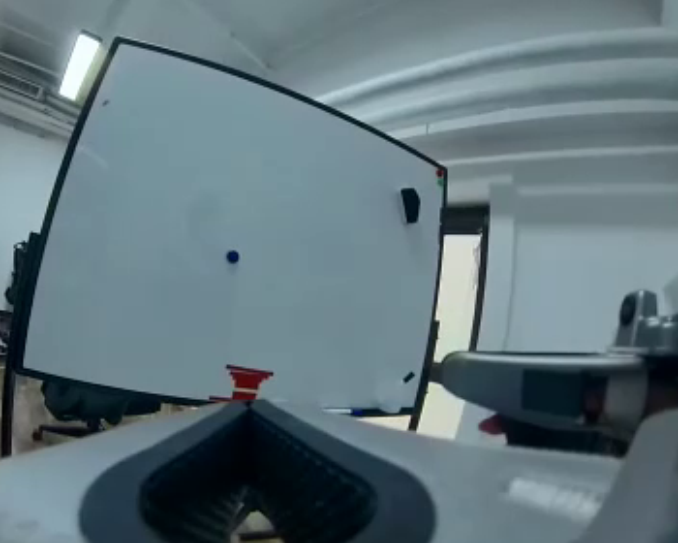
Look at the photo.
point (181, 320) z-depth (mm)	617
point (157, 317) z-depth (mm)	584
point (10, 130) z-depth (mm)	1963
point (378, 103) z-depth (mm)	1131
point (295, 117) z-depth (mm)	804
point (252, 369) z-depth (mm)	723
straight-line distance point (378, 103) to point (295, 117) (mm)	494
